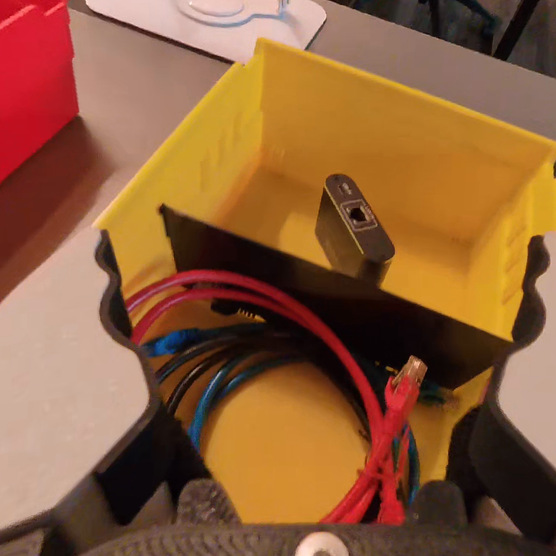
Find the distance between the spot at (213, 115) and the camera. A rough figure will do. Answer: Roughly 26 cm.
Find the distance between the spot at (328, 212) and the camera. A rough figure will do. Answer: Roughly 30 cm.
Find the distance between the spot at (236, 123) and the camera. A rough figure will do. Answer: Roughly 30 cm.
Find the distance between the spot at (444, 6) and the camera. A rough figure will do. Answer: Roughly 207 cm.
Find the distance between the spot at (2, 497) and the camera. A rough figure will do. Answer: Roughly 7 cm.
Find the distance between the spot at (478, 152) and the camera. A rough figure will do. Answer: Roughly 29 cm.
